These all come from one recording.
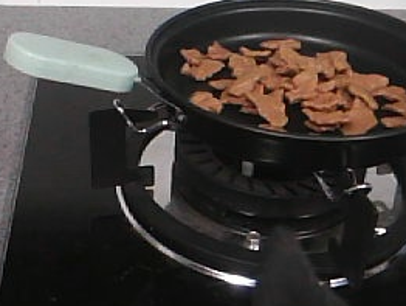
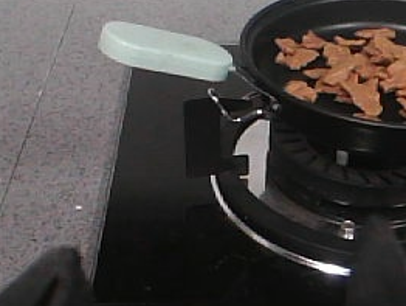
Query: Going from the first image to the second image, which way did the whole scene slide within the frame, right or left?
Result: right
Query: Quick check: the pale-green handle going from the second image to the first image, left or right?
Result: left
